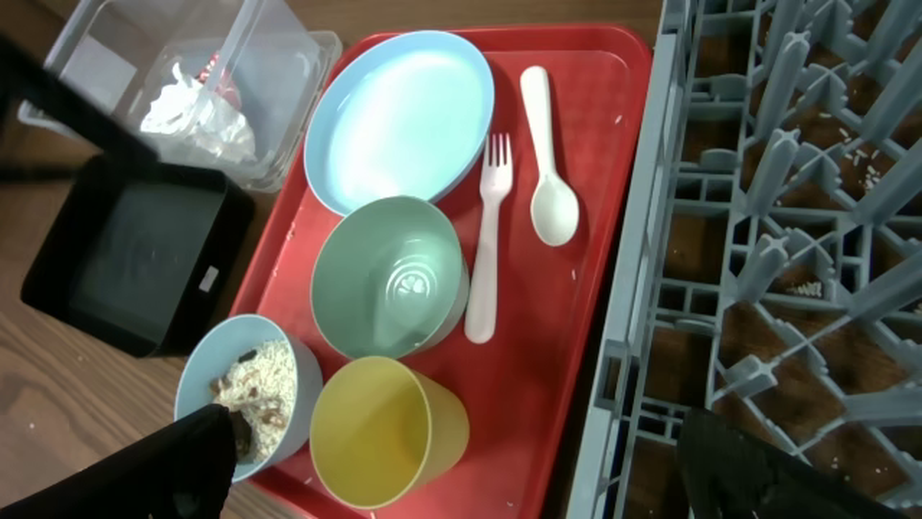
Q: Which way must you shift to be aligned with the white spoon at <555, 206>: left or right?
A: Right
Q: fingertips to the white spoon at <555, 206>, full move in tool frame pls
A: Right 6.9 cm, down 3.4 cm, forward 24.7 cm
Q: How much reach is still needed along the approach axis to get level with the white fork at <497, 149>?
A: 30.2 cm
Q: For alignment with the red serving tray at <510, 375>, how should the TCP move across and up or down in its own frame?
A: Right 3.5 cm, down 13.1 cm
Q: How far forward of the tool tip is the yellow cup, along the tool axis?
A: 16.4 cm
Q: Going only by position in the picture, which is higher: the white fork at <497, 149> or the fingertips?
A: The white fork at <497, 149>
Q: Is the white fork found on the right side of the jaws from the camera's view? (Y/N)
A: Y
